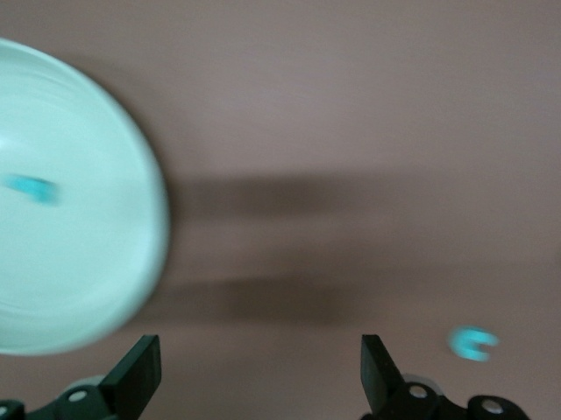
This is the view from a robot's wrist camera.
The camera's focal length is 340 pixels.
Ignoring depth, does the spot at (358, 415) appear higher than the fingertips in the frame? No.
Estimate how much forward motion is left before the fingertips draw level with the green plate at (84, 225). 6.9 cm.
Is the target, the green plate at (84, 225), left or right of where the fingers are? Left.
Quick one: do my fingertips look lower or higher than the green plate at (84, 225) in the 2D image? Lower.
